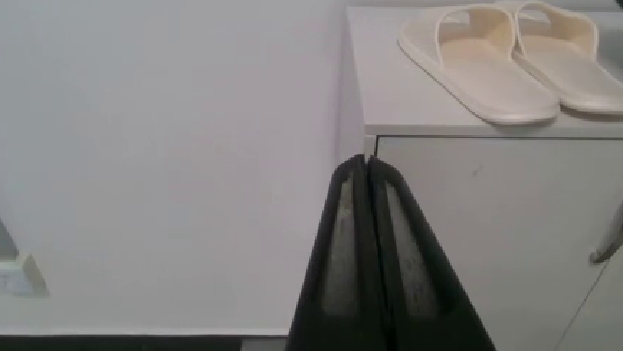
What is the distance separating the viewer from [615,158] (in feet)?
0.982

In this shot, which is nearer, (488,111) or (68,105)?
(488,111)

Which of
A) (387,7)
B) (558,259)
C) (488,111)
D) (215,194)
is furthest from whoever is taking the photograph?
(215,194)

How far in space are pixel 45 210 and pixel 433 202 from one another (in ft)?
1.670

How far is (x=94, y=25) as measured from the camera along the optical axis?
46.5 cm

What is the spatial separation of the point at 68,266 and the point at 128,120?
0.272 metres

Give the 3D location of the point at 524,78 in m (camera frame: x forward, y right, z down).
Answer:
(0.306, 0.140, -0.064)

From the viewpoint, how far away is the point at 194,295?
706mm

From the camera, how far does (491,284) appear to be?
0.373 meters

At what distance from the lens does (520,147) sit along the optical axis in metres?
0.289

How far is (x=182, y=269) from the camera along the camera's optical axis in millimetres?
670

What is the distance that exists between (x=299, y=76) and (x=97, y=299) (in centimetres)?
47.3

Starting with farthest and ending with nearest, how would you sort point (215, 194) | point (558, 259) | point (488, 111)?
point (215, 194), point (558, 259), point (488, 111)

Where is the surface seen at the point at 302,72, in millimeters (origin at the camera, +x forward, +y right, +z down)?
(497, -10, -108)

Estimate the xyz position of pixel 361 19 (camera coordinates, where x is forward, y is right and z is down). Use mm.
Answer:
(424, 45, -140)

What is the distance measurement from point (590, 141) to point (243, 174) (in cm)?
38.3

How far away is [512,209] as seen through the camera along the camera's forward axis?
322 mm

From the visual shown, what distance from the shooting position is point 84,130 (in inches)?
20.95

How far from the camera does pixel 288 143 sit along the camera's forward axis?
0.547m

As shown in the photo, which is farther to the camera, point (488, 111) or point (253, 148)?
point (253, 148)

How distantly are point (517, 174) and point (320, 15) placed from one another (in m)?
0.258

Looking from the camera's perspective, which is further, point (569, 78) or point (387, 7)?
point (387, 7)

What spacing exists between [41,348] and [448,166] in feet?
2.508
